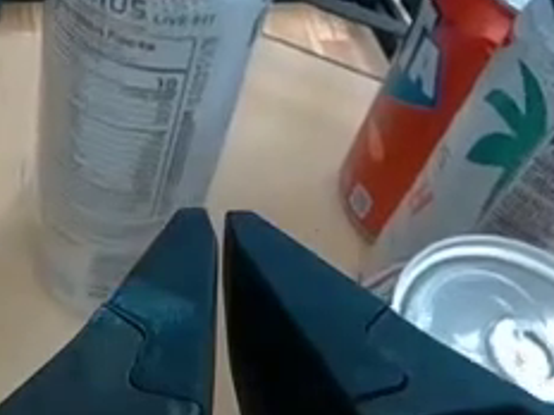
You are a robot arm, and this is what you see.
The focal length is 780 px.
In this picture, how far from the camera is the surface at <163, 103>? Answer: roughly 200 mm
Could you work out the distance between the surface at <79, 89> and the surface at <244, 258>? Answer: roughly 125 mm
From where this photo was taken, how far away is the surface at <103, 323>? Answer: roughly 71 mm
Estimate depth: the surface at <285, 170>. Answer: roughly 367 mm
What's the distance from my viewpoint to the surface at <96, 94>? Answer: roughly 199 mm
